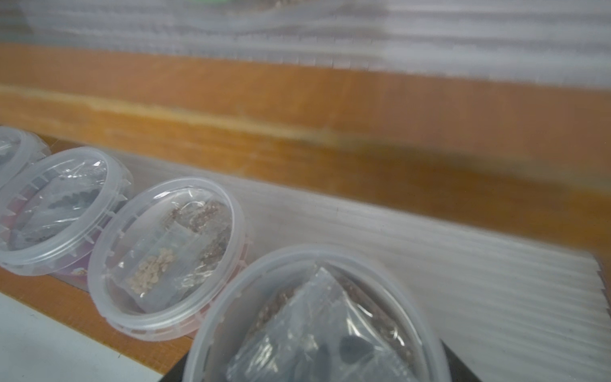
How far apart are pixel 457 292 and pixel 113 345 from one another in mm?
205

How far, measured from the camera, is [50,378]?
0.162 meters

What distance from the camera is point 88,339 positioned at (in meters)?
0.172

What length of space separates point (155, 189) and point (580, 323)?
9.18 inches

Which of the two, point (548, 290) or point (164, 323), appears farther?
point (548, 290)

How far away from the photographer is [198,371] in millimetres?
70

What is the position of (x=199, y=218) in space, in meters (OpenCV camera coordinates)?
(-0.051, 0.013, 0.128)

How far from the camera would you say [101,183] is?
0.148 metres

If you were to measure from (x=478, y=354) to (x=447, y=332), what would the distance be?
16mm

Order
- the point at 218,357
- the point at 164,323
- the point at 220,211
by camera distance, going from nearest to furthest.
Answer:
1. the point at 218,357
2. the point at 164,323
3. the point at 220,211

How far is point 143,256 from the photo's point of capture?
0.119m

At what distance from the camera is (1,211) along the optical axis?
13.6cm

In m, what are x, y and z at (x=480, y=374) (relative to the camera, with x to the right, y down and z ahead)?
(0.090, 0.088, 0.142)

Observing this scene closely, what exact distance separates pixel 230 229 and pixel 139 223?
46 millimetres

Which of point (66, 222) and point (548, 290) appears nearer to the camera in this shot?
point (66, 222)

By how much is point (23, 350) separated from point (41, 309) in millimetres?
33

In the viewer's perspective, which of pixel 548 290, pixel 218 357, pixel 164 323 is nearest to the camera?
pixel 218 357

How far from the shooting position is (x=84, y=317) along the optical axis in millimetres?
162

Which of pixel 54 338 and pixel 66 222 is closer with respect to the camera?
pixel 66 222

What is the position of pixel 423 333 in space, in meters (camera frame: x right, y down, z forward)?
(0.033, 0.037, 0.076)

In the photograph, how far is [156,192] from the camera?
131mm

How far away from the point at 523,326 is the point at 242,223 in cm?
16.0

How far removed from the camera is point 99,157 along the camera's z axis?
0.504 feet
